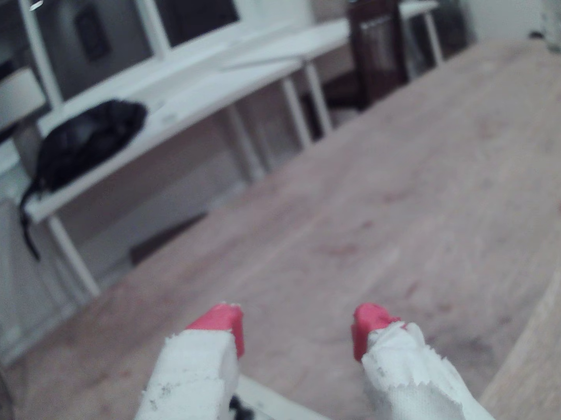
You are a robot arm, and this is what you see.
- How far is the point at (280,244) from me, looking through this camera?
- about 50.3 cm
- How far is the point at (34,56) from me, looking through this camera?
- about 160.8 cm
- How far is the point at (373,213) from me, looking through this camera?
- about 49.8 cm
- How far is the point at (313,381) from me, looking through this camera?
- about 33.9 cm
